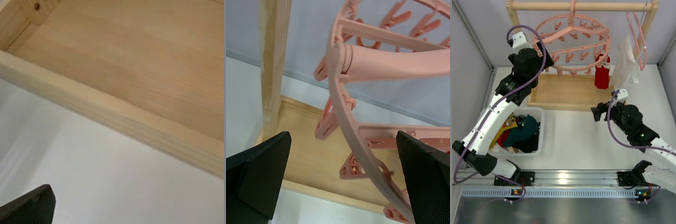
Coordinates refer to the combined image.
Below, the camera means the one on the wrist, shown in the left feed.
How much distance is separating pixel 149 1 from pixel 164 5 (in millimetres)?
24

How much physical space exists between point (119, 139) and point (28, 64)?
13.8 cm

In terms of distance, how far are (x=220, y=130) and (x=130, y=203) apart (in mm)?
123

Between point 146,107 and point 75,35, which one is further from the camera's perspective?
point 75,35

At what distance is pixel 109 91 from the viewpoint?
0.461 meters

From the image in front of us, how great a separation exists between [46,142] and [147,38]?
0.182 meters

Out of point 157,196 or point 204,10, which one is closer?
point 157,196

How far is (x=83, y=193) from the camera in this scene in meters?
0.402

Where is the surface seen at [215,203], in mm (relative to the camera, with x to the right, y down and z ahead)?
(101, 90, 352)

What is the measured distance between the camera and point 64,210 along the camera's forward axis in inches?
15.70

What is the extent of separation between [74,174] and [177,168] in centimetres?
11.4

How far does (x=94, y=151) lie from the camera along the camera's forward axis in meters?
0.427

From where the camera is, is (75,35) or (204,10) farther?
(75,35)

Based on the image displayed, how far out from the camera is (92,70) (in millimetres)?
486

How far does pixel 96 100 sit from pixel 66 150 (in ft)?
0.254

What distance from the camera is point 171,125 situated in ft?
1.166

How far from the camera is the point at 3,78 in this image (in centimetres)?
52.3

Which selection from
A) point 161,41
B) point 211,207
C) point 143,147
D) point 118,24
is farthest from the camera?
point 118,24

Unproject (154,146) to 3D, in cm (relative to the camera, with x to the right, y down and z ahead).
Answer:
(4.6, 3.7, 39.8)

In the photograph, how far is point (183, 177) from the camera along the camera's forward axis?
377 mm

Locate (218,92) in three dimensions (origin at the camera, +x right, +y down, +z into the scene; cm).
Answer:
(12.1, -2.2, 41.4)

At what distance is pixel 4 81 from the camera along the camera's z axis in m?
0.526

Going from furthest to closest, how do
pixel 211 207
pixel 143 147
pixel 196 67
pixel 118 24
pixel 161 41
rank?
1. pixel 118 24
2. pixel 161 41
3. pixel 196 67
4. pixel 143 147
5. pixel 211 207
